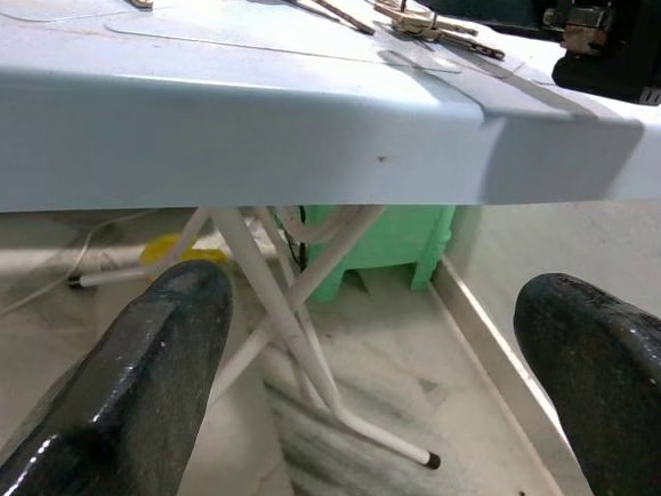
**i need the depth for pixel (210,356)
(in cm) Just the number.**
8.8

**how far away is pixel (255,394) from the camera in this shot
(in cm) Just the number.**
87.3

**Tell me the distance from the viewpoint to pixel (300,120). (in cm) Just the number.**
14.2

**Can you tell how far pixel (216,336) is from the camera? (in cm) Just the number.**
9.2

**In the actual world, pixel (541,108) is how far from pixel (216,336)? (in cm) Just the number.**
14.9

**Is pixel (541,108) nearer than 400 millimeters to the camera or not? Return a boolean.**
True

